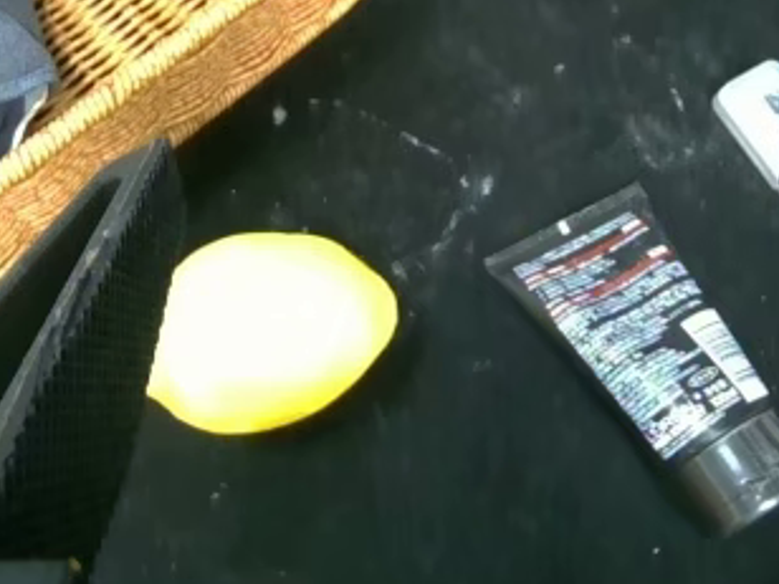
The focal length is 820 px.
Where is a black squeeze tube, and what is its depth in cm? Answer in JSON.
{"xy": [598, 276], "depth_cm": 31.9}
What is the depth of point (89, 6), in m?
0.34
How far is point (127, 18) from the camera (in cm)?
33.8
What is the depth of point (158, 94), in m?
0.28
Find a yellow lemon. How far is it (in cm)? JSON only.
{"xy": [284, 309], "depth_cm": 26.0}
